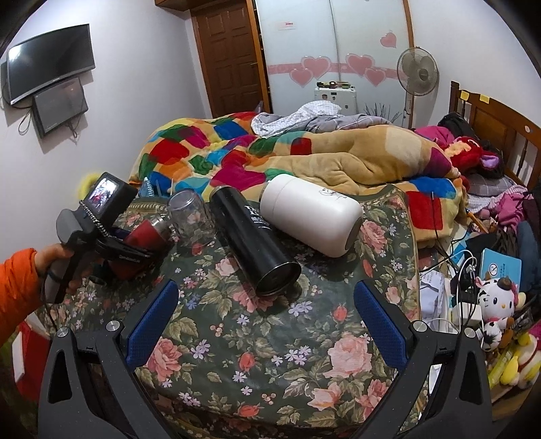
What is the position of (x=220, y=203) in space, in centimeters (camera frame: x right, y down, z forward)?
(-6.7, -3.0, 31.9)

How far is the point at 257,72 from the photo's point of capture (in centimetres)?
209.4

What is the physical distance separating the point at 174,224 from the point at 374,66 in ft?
7.02

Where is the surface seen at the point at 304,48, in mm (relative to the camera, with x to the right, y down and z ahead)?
(377, -1625, 1400)

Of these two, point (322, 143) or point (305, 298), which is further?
point (322, 143)

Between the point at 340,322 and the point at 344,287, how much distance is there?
1.91 inches

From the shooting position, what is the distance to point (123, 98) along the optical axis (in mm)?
1199

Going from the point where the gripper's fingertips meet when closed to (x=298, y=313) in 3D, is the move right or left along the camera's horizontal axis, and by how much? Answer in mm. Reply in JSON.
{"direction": "right", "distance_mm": 40}

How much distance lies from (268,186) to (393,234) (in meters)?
0.25

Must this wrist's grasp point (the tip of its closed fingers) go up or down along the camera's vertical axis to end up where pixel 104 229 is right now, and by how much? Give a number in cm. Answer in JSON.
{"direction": "up", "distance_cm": 2.9}

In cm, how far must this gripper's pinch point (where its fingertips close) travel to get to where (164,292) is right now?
6.3

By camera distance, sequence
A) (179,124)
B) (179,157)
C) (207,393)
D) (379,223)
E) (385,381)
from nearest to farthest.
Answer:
(385,381), (207,393), (379,223), (179,157), (179,124)

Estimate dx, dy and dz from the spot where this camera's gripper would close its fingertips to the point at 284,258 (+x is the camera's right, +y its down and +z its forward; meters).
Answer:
(0.021, 0.001, 0.096)

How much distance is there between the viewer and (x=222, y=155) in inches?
31.59

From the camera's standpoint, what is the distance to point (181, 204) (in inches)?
11.75

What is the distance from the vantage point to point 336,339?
0.658 feet

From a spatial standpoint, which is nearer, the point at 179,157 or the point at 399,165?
the point at 399,165

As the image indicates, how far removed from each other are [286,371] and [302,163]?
0.58 metres

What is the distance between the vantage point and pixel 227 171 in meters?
0.64

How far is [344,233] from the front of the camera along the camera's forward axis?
0.756ft

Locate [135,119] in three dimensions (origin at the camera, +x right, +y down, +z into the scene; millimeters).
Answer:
(-1107, -899, 1397)

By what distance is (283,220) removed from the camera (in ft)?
0.92

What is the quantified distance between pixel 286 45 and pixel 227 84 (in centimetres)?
110.5

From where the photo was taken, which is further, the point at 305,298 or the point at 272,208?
the point at 272,208

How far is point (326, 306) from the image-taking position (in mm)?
234

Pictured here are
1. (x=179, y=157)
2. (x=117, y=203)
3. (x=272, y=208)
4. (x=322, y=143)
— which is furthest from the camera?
(x=179, y=157)

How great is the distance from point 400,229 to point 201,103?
9.557 feet
